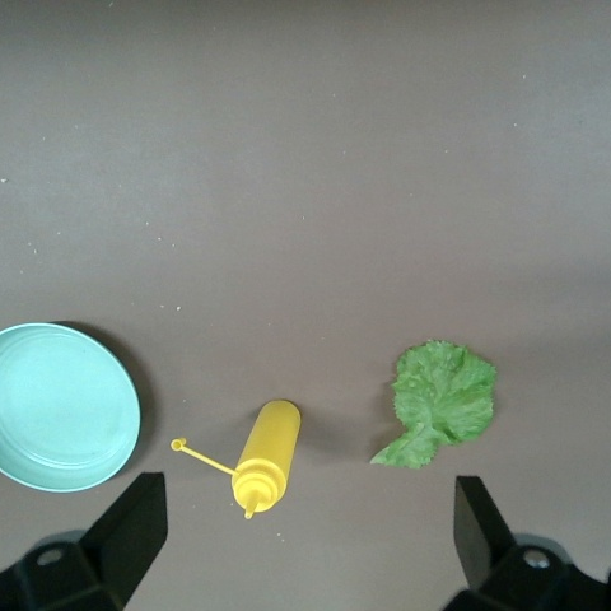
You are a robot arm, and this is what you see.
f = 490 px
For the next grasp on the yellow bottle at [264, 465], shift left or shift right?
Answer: Left.
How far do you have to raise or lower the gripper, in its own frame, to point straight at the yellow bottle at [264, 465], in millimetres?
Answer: Down 105 millimetres.
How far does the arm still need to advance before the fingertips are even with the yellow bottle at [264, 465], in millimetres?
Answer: 249 millimetres.
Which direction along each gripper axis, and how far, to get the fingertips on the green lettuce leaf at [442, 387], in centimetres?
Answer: Right 11.7 centimetres, then down 7.1 centimetres, then forward 36.8 centimetres.
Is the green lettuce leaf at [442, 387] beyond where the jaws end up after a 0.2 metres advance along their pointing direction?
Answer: Yes.
